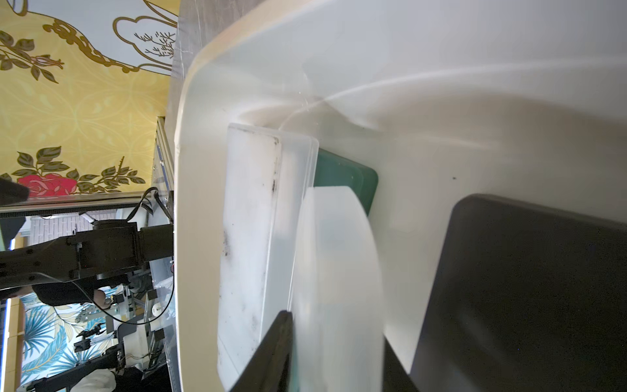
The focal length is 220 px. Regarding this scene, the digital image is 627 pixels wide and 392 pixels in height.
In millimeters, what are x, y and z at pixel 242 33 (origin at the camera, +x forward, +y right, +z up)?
(75, -26, 52)

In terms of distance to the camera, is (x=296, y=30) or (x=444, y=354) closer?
(x=296, y=30)

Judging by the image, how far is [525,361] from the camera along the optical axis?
0.240 ft

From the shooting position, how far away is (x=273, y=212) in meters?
0.128

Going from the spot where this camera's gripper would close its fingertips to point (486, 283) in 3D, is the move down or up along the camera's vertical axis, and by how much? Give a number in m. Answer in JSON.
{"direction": "up", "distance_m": 0.022}

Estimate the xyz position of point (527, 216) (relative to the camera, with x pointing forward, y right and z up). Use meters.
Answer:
(0.071, 0.067, -0.006)

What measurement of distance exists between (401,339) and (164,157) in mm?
615

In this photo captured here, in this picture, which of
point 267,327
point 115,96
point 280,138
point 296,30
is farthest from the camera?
point 115,96

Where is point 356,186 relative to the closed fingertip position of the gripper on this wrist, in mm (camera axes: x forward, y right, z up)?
(30, 20, 56)

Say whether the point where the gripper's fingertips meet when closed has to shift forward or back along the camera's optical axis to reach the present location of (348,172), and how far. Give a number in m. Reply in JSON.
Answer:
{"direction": "forward", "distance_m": 0.031}

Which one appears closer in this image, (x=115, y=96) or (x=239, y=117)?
(x=239, y=117)

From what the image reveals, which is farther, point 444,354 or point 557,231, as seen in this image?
point 444,354

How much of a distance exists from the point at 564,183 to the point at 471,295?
5.1cm

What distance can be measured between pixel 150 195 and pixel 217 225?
1.968 feet

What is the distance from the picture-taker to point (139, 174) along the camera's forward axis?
651 mm

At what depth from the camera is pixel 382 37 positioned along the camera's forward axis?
0.171 feet

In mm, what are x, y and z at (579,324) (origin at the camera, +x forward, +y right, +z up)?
(64, 76, -35)

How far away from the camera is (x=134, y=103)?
523mm

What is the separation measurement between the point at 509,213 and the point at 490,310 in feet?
0.110

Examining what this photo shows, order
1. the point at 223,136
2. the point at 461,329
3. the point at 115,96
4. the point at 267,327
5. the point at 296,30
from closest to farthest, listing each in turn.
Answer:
1. the point at 296,30
2. the point at 461,329
3. the point at 267,327
4. the point at 223,136
5. the point at 115,96

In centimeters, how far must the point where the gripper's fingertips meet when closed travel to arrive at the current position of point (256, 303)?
6.6

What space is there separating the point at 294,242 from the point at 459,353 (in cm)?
9.1

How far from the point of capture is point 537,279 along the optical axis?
7.0cm

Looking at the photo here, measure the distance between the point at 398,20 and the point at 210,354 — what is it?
272 millimetres

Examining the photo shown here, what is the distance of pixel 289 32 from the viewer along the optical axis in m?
0.062

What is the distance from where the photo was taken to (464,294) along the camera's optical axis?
8.5 cm

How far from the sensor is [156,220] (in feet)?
1.968
